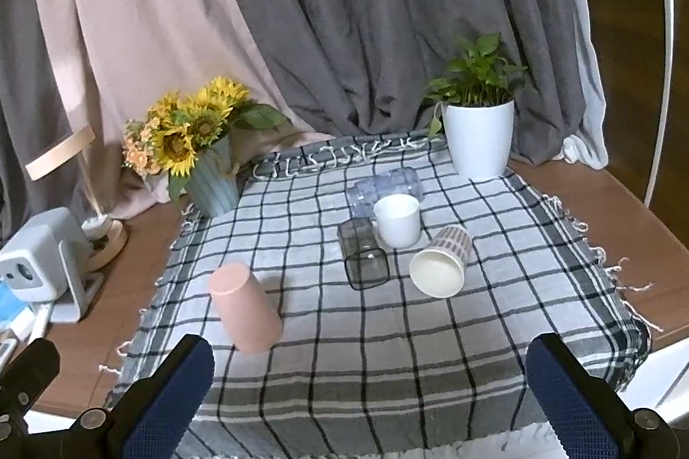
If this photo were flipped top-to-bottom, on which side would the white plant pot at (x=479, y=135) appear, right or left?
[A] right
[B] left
[A]
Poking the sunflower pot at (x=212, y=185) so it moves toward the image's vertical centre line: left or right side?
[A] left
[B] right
[A]
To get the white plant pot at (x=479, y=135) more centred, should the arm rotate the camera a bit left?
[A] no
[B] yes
[A]
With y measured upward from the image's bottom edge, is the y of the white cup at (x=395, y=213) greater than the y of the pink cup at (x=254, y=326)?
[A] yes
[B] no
[A]
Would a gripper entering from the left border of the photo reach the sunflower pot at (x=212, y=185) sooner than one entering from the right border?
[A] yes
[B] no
[A]
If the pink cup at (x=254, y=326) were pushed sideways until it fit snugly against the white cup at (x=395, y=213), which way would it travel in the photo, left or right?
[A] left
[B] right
[B]
